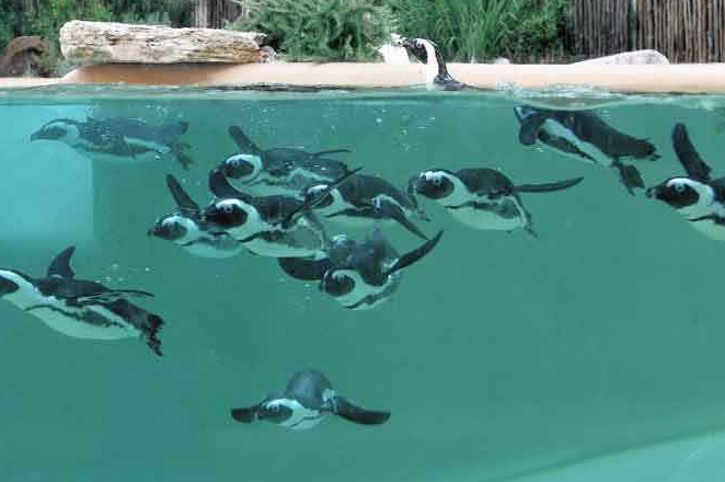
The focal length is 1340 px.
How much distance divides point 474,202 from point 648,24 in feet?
23.0

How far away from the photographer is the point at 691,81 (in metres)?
8.41

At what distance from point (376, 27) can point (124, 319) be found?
11.6 ft

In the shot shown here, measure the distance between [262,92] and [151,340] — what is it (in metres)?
1.70

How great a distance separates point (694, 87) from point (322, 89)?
232 cm

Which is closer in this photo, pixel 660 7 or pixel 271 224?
pixel 271 224

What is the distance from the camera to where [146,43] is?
8.38 meters

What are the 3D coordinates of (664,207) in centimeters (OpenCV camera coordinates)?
(186, -21, 833)

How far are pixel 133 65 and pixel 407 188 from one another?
6.66 feet

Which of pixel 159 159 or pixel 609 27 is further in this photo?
pixel 609 27

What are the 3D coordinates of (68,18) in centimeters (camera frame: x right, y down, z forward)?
(-303, -229, 1375)

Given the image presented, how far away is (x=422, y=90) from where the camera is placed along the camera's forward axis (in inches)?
330

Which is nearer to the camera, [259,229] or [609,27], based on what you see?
[259,229]

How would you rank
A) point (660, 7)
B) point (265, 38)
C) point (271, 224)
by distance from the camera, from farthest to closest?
point (660, 7) → point (265, 38) → point (271, 224)

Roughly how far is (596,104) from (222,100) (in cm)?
236

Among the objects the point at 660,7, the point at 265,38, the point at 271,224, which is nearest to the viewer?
the point at 271,224

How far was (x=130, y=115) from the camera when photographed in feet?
27.9

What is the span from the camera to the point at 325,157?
8.01 m

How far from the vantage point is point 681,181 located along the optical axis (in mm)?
7588

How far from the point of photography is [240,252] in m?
8.05

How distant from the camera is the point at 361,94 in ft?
27.9

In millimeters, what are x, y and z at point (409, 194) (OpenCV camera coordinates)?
(269, -270, 7779)

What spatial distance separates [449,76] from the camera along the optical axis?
8.43 meters
